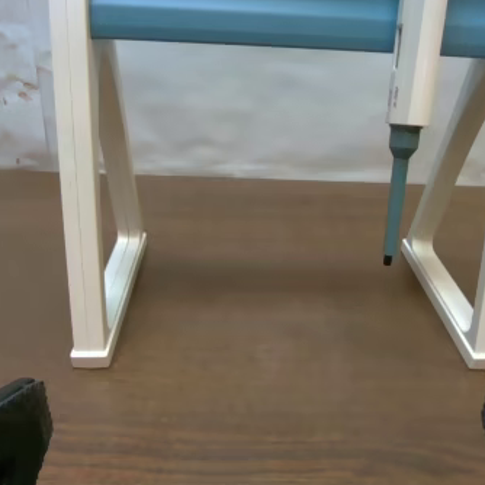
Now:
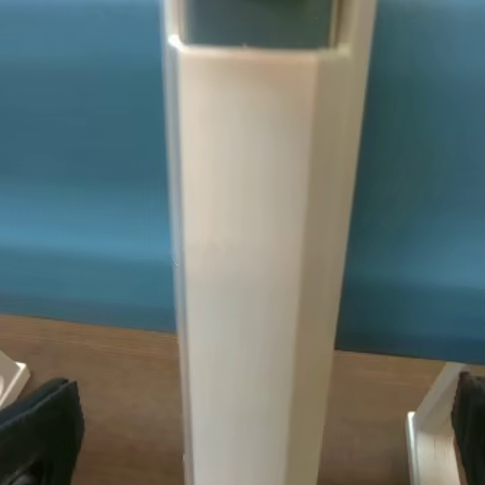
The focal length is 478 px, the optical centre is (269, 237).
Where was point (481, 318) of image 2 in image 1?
out of view
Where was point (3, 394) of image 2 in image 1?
[140, 244]
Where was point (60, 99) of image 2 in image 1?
out of view
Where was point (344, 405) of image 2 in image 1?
[366, 246]
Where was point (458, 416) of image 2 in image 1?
on the gripper
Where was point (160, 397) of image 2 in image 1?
[244, 248]
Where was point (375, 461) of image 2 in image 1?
[393, 265]
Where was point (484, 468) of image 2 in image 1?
on the gripper
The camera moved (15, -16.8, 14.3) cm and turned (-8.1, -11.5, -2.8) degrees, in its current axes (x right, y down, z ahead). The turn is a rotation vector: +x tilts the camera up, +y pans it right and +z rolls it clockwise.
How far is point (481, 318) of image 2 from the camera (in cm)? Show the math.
In image 1: out of view, so can't triangulate
Depth by eye ≈ 9.4 cm
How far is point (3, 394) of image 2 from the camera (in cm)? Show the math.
In image 1: (140, 244)
Lens distortion: small
With the camera's turn undone = (140, 244) rotated by (8.1, 11.5, 2.8) degrees = (240, 173)
Parallax in x = 240 - 3 = 237 px
Pixels from centre = 240 - 269 = -29 px
Depth = (focal length * move right - pixels from centre * move ahead) / parallax = (478 * 15 - (-29) * 14.3) / 237 = (7170 - (-414.7)) / 237 = 7584.7 / 237 = 32.0 cm
